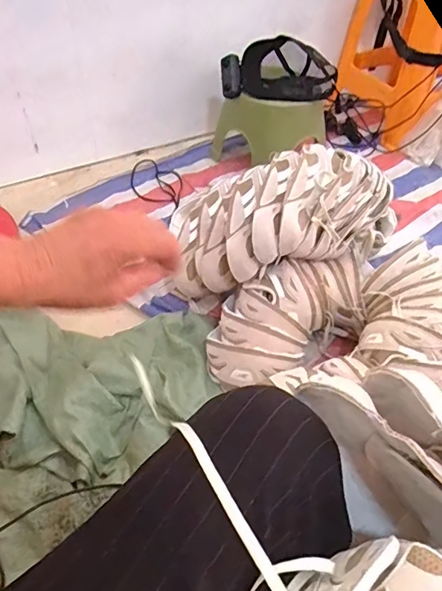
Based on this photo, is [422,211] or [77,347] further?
[422,211]

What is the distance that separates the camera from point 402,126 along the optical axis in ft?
4.968

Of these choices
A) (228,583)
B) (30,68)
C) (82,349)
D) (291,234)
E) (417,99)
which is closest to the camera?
(228,583)

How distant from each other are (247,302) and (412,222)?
637mm

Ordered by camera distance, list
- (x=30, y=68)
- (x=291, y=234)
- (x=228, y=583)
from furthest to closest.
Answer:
(x=30, y=68)
(x=291, y=234)
(x=228, y=583)

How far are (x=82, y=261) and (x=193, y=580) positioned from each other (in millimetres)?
228

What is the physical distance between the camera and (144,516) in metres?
0.341

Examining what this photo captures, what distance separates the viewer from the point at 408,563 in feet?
1.051

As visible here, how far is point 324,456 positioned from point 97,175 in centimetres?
130.5

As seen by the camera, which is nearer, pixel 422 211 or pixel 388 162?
pixel 422 211

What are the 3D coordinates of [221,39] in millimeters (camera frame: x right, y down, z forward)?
(1, -799, 1494)

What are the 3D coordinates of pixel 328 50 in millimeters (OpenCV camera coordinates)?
(366, -834, 1631)

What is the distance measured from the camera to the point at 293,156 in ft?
2.834

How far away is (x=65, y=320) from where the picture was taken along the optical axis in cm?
106.7

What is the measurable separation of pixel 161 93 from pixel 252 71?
1.338ft

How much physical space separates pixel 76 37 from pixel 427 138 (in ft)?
3.540

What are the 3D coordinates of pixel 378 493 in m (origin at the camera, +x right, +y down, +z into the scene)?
(0.157, 0.197, 0.477)

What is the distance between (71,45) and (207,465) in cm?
138.8

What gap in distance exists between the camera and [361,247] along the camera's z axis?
1.062 meters

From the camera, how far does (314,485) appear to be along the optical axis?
0.374m

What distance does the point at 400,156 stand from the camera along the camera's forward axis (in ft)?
4.872

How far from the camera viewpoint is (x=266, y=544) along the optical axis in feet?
1.101
